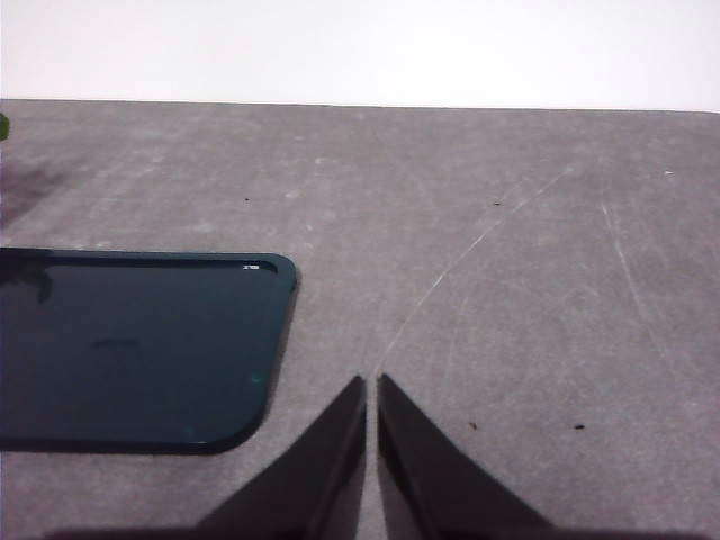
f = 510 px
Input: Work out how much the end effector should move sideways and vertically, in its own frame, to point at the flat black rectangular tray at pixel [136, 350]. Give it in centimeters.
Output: 13.4 to the left and 7.8 down
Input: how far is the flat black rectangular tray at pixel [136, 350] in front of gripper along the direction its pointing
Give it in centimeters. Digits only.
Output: 15.2
